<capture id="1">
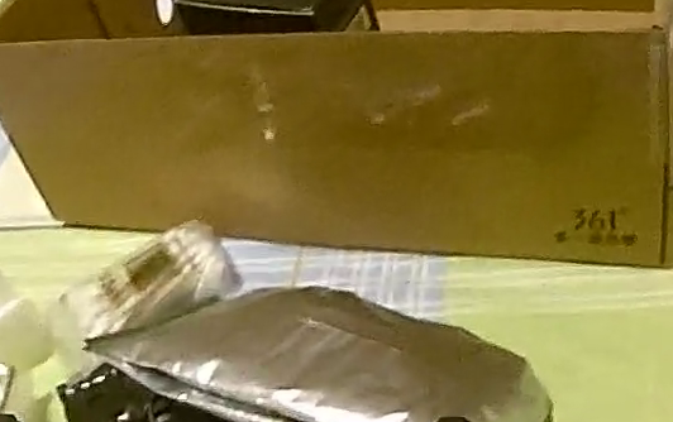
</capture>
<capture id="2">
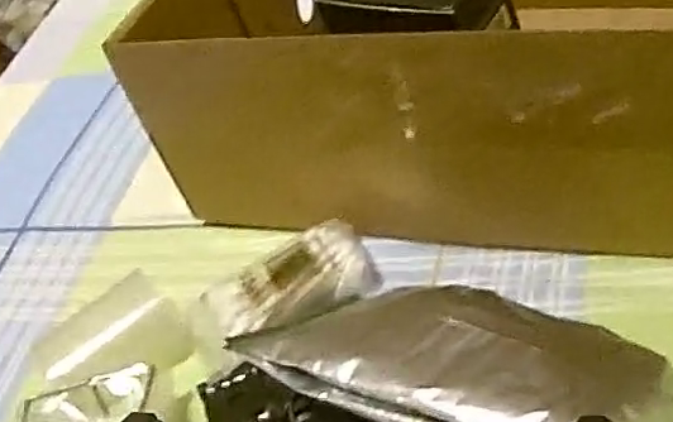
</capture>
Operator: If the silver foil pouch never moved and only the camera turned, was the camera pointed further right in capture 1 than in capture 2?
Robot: yes
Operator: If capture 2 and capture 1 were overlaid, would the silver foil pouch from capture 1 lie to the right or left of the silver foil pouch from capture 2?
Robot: left
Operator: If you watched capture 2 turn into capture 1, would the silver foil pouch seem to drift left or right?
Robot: left
